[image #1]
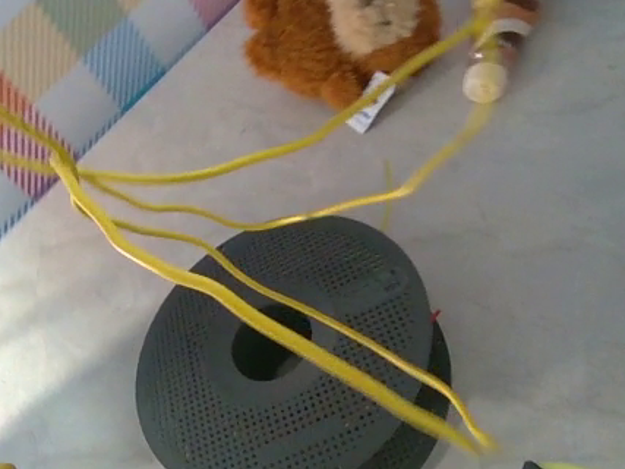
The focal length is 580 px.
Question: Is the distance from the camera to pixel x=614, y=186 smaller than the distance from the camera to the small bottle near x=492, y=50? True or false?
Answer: true

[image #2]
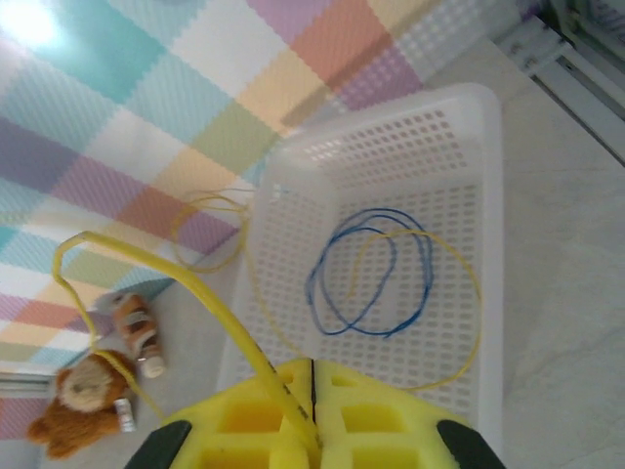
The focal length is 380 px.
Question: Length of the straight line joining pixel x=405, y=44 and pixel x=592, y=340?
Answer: 353mm

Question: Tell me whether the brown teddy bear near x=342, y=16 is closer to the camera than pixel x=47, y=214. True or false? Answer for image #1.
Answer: true

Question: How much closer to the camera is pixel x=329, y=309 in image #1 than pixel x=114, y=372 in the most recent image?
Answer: 293mm

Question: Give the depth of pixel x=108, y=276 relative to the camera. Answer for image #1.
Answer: 565mm

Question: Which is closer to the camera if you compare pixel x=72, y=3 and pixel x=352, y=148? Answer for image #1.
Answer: pixel x=352, y=148

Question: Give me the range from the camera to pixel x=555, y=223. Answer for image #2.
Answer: 341mm

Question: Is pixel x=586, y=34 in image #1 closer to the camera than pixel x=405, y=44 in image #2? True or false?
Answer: false

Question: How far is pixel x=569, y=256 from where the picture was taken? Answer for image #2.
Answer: 326mm

